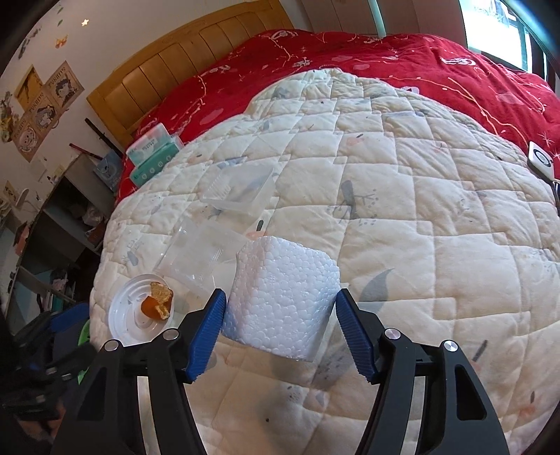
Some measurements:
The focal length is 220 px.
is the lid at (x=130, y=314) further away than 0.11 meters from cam Yes
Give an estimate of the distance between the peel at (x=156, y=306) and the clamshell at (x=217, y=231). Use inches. 4.3 inches
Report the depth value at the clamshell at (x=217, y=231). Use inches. 9.5 inches
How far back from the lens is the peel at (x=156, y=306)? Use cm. 17.7 centimeters
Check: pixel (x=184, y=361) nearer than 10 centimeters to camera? Yes
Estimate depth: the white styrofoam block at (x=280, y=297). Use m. 0.107 meters
